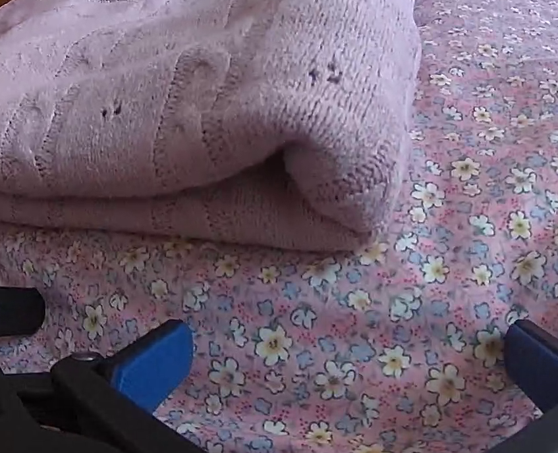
Which one is closer to the lens, the surface at (145, 363) or the surface at (70, 78), in this image? Reply in plain English. Answer: Of the surface at (145, 363) and the surface at (70, 78), the camera is closer to the surface at (145, 363).
Need depth of the surface at (279, 255) from the camera. Reply in plain English. Answer: The depth of the surface at (279, 255) is 17.3cm.
Please verify whether the lens is less than 42cm from the surface at (421, 141). Yes or no? Answer: yes
Is the surface at (493, 125) further away from the camera than the surface at (393, 140)? Yes or no? Answer: yes
Find the distance between the surface at (162, 272) and the camera. Reply in plain English. Answer: Relative to the camera, the surface at (162, 272) sits at a depth of 17.9cm.
Measure the surface at (421, 141) to the surface at (162, 272), straight line. Reply in plain English. Answer: Going straight from the surface at (421, 141) to the surface at (162, 272) covers 11.7cm.
